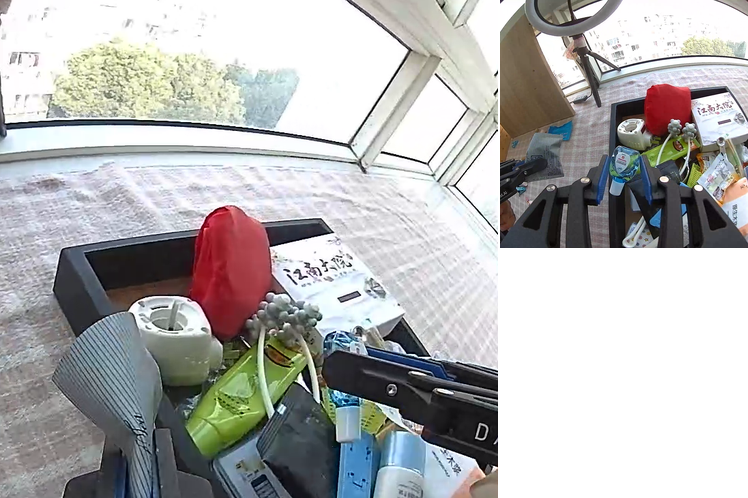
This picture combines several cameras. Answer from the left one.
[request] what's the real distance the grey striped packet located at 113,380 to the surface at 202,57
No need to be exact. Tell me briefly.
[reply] About 516 millimetres.
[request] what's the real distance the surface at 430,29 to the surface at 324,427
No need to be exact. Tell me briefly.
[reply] About 744 millimetres.
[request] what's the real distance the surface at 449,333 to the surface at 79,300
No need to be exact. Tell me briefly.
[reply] About 565 millimetres.
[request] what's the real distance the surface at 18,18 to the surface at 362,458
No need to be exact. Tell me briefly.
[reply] About 475 millimetres.
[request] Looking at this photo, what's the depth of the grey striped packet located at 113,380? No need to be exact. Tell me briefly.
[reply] Approximately 97 millimetres.
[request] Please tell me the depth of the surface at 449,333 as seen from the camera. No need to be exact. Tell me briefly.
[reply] Maybe 607 millimetres.
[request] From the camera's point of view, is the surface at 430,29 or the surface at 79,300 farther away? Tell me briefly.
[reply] That would be the surface at 430,29.
